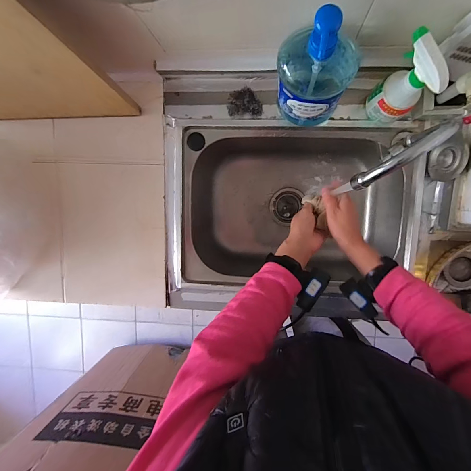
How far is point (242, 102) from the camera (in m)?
0.58
